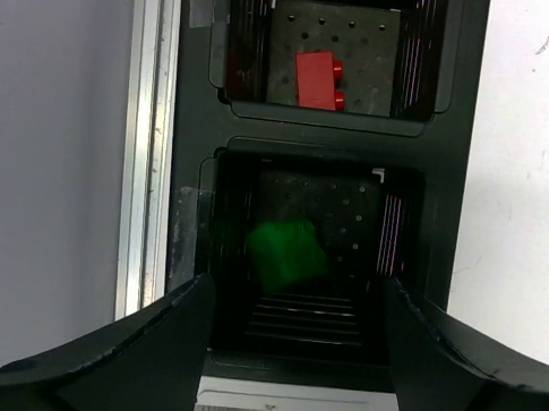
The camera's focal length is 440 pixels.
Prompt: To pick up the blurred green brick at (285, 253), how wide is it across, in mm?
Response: 40 millimetres.

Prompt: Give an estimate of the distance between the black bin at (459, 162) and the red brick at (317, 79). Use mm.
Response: 98 millimetres.

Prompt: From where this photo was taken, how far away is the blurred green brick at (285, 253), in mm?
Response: 249 millimetres.

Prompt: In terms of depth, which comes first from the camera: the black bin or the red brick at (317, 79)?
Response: The black bin.

